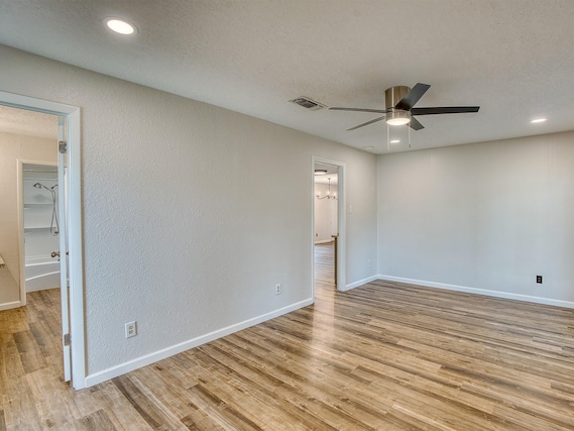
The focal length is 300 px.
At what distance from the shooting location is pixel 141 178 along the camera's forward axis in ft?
9.05

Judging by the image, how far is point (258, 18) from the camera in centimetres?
176

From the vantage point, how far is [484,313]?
4003mm

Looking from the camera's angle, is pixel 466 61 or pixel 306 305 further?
pixel 306 305

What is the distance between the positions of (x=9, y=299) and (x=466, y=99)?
6342 millimetres

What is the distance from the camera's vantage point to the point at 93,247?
2.50 m

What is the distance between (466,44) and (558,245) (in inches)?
151

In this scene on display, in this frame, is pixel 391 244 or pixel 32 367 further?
pixel 391 244

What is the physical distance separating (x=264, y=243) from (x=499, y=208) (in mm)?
3771

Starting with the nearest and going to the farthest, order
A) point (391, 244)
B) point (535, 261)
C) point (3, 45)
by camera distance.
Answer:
point (3, 45)
point (535, 261)
point (391, 244)

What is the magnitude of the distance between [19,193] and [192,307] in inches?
136

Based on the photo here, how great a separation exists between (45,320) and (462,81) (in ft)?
17.6

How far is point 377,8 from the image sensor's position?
163cm

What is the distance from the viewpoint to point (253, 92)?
113 inches

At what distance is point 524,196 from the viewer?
447 centimetres

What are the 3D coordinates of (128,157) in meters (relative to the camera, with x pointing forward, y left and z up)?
(2.68, 1.36, 0.50)

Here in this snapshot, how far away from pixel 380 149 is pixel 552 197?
263 centimetres

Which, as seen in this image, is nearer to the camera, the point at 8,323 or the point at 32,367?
the point at 32,367

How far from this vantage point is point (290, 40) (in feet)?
6.51

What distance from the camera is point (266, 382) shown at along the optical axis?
2489 millimetres

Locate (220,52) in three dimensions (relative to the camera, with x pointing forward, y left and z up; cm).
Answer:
(216, 46, 114)

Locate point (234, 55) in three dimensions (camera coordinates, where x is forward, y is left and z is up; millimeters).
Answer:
(2178, 369, 1138)

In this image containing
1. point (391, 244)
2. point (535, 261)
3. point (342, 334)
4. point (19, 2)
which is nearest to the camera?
point (19, 2)
